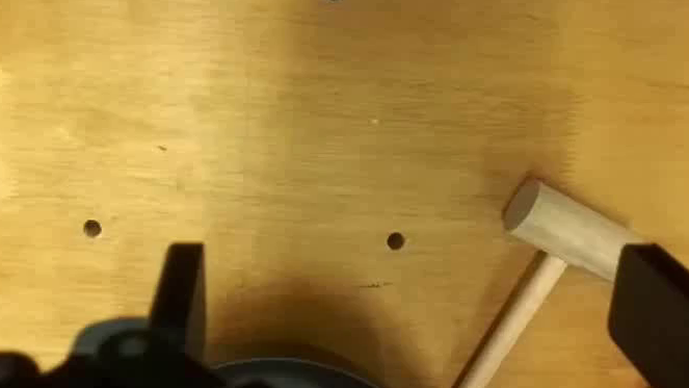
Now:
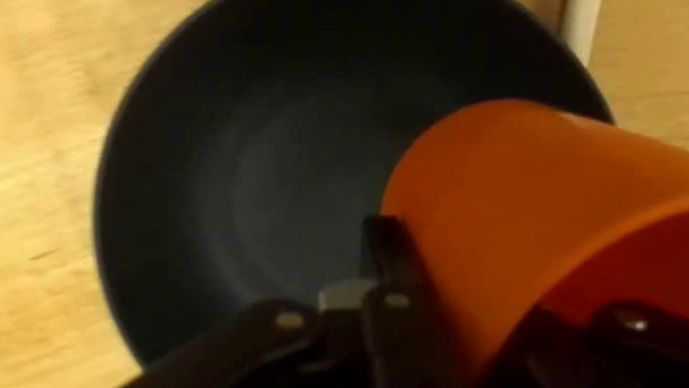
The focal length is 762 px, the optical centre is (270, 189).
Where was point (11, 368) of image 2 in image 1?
out of view
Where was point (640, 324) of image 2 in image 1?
on the gripper
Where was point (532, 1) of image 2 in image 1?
[441, 370]
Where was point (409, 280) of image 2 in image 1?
on the gripper
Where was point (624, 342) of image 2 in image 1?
on the gripper
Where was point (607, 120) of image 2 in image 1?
out of view
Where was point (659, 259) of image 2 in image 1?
out of view
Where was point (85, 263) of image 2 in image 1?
out of view
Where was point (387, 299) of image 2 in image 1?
on the gripper
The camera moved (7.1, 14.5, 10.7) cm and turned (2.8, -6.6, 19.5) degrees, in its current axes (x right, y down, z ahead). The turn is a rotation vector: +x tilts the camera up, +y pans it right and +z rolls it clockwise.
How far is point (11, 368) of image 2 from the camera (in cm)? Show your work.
Match in image 1: out of view, so can't triangulate
Depth: about 33.0 cm
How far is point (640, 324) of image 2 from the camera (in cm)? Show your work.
Match in image 1: it moves with the camera, so can't triangulate
Depth: about 11.8 cm
